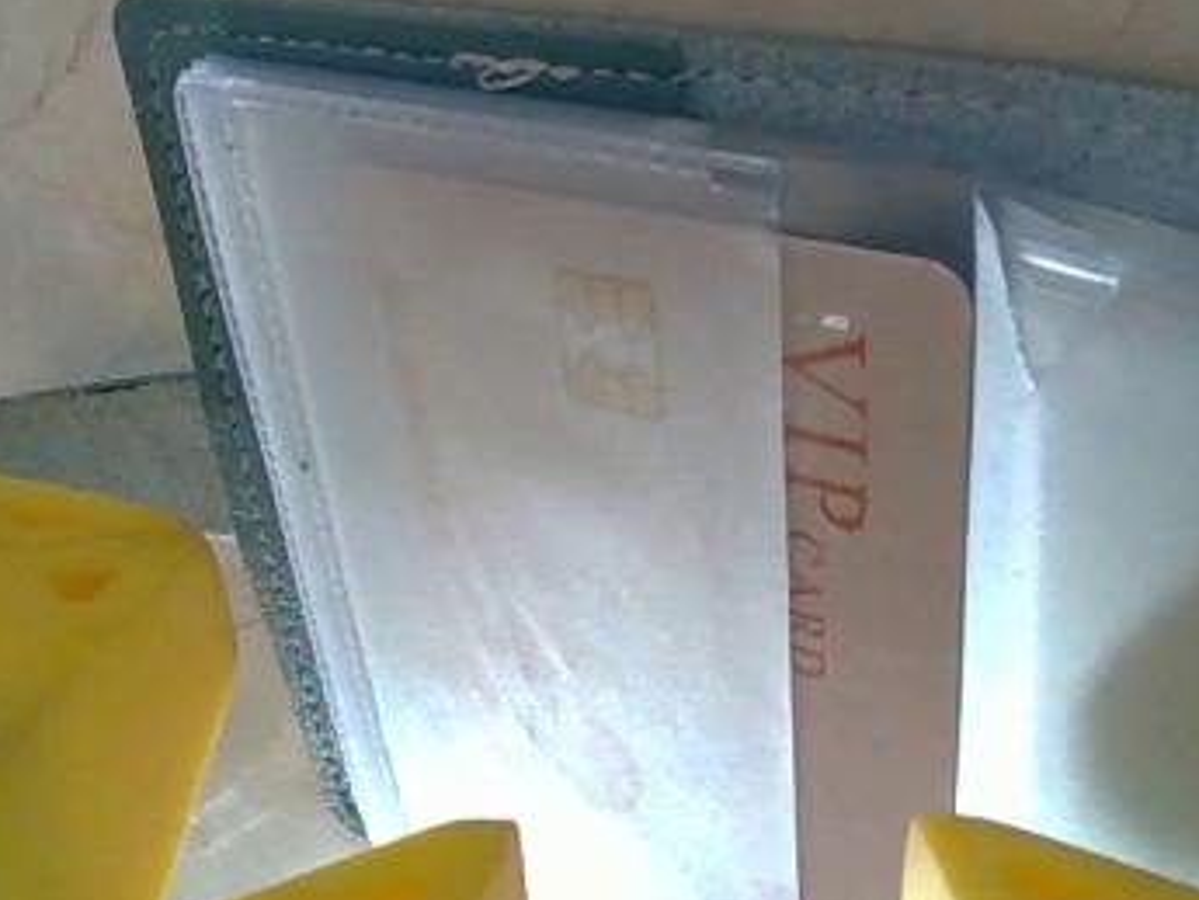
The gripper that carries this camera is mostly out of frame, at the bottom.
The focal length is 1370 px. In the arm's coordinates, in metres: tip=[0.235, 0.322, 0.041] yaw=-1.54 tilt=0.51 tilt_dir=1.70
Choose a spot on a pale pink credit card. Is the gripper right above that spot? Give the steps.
Pale pink credit card: at (877, 578)
Going straight down, the gripper lands at: (826, 717)
Error right in the image ≈ 0.003 m
Error up in the image ≈ 0.015 m
Image right, in the arm's axes = (cos(yaw), sin(yaw)) = (cos(-1.54), sin(-1.54)) = (0.031, -1.000)
Image up, in the arm's axes = (-sin(yaw), cos(yaw)) = (1.000, 0.031)
Move = error right · image right + error up · image up = 0.003 · (0.031, -1.000) + 0.015 · (1.000, 0.031) = (0.015, -0.003) m
Target = tip + move = (0.235, 0.322) + (0.015, -0.003) = (0.250, 0.319) m
Length of the move = √(0.015² + (-0.003)²) = 0.015 m
Lined up (within 0.02 m)? 0.015 < 0.02, so yes
